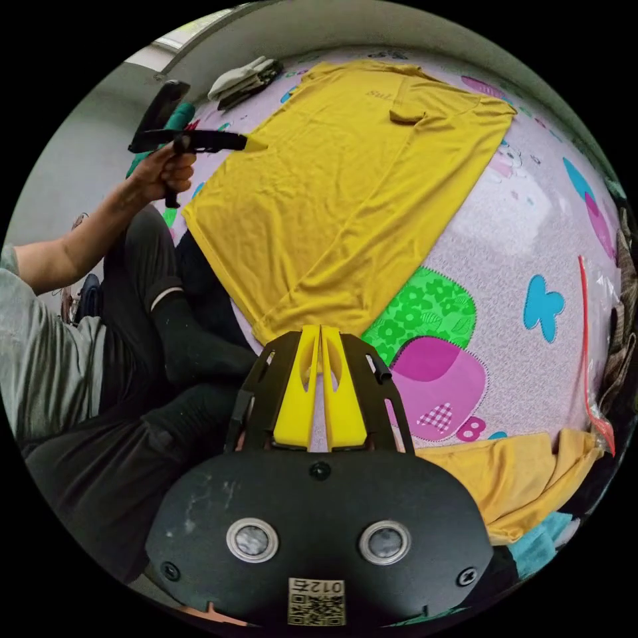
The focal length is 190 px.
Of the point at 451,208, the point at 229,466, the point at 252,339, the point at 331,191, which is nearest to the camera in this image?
the point at 229,466

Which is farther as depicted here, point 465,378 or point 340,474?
point 465,378

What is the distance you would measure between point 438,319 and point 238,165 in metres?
0.474

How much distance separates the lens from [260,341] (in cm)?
27.7

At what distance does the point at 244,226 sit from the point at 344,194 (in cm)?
17.0

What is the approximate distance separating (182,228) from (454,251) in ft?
1.929

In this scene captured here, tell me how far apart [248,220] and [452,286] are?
320 millimetres

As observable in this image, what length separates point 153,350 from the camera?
274 millimetres

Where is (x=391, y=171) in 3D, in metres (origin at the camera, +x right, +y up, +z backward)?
(0.096, 0.208, -0.192)

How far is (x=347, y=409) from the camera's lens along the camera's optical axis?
0.226ft

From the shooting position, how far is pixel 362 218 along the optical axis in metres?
0.210

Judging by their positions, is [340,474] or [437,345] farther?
[437,345]

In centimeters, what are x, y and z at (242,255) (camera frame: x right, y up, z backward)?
(-13.0, 11.5, -28.3)

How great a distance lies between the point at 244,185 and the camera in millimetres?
279

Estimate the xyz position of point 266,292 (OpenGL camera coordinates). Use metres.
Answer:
(-0.081, 0.049, -0.272)

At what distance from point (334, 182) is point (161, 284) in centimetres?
36.1

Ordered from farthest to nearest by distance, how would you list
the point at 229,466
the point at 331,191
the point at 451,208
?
the point at 331,191 > the point at 451,208 > the point at 229,466

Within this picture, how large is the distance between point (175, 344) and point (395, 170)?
43.6 centimetres

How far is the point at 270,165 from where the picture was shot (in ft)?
0.835

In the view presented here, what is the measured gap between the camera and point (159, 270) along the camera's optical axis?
284 millimetres

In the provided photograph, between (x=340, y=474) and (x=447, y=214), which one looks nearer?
(x=340, y=474)

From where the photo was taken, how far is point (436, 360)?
203mm

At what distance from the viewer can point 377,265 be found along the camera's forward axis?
0.692ft
